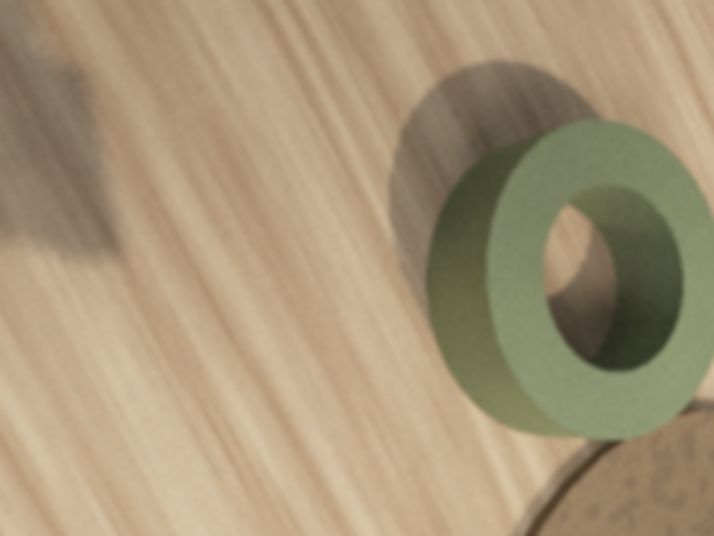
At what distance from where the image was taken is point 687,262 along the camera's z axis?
0.683 ft

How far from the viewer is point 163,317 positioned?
0.182m

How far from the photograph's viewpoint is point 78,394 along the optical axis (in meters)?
0.174

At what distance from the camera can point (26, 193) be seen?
173mm

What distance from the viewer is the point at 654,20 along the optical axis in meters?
0.236
